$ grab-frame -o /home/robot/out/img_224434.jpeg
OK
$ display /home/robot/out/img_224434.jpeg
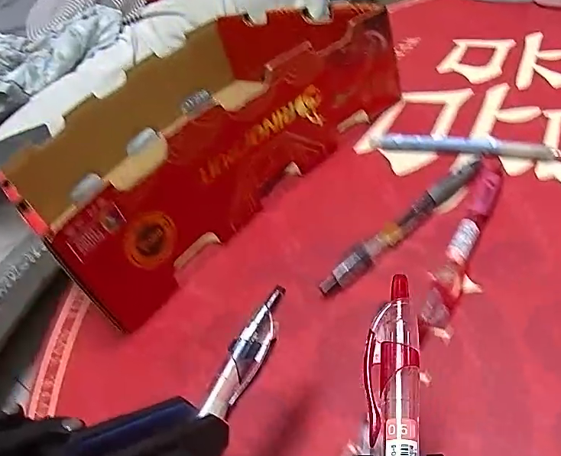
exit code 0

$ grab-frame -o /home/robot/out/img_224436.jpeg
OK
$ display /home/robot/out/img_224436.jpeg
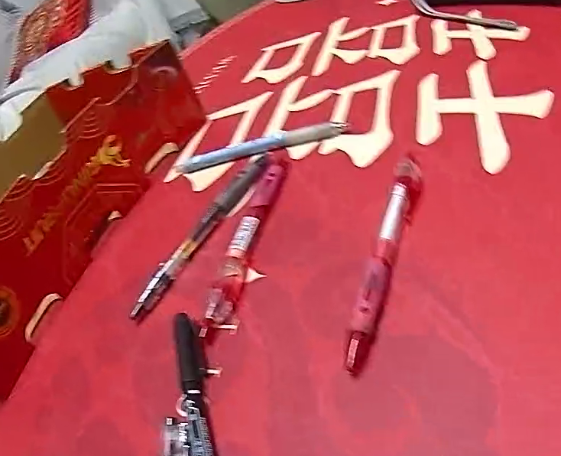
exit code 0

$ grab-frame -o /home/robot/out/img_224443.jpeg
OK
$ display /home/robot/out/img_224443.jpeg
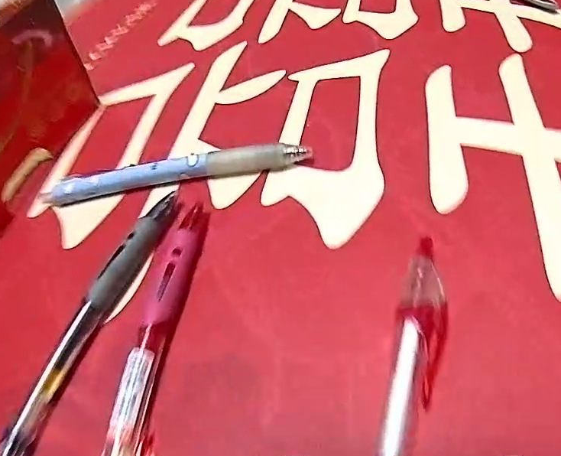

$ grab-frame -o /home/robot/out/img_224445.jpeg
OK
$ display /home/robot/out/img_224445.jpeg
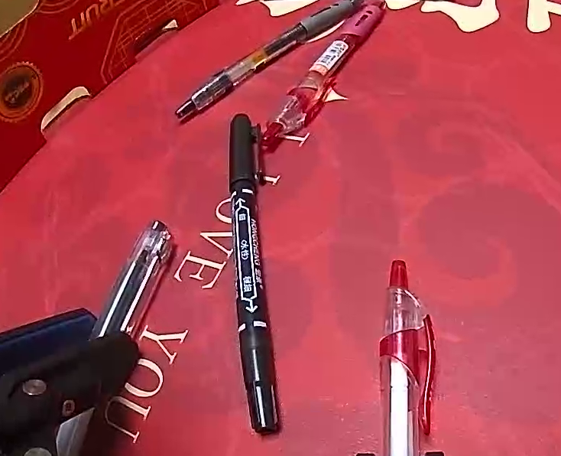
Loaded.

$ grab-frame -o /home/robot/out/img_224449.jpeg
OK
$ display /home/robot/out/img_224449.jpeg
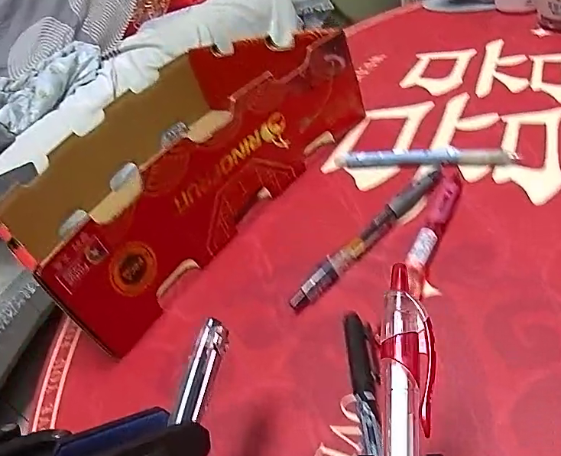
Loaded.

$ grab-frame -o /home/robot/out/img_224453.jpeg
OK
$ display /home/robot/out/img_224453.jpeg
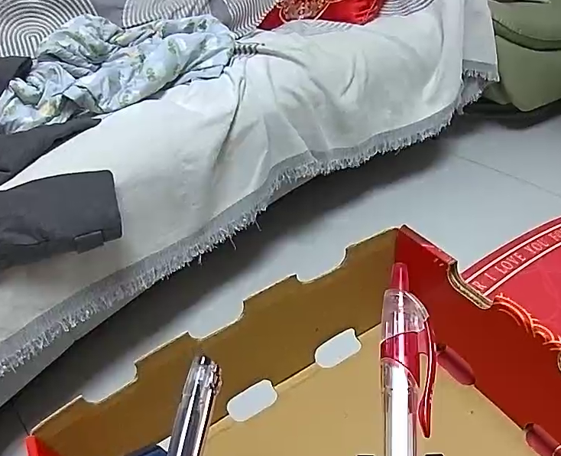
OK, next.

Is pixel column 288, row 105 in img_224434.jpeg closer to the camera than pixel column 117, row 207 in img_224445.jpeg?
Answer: No.
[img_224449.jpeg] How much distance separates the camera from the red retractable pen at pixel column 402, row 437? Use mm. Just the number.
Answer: 109
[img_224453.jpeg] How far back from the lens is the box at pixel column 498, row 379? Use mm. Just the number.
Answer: 274
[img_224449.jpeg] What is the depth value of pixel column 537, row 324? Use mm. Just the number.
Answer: 198
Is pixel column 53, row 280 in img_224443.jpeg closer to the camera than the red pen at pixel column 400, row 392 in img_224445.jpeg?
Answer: No.
